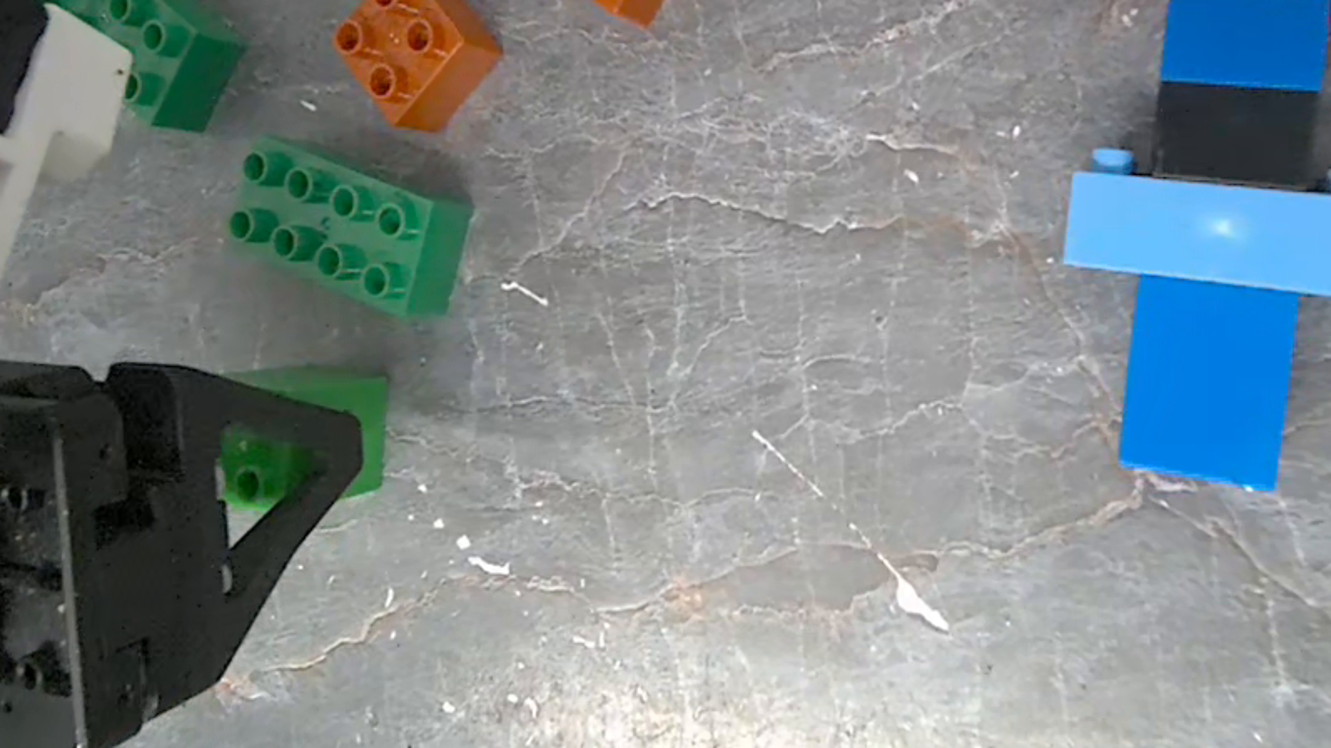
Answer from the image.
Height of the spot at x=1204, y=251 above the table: 3.3 centimeters
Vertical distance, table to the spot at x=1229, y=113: 3.2 centimeters
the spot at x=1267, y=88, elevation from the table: 3.2 centimeters
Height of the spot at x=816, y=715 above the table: 0.0 centimeters
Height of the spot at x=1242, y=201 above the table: 3.2 centimeters
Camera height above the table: 27.9 centimeters
